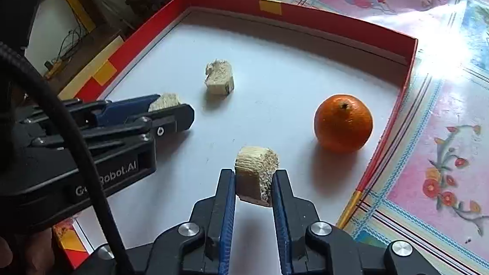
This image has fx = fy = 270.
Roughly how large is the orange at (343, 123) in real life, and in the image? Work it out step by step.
True size ~ 3.3 cm
Edge pixels: (343, 94), (343, 152)
Size in the image = 152 - 94 = 58 px
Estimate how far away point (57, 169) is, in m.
0.078
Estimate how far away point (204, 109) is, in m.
0.207
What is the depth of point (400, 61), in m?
0.182
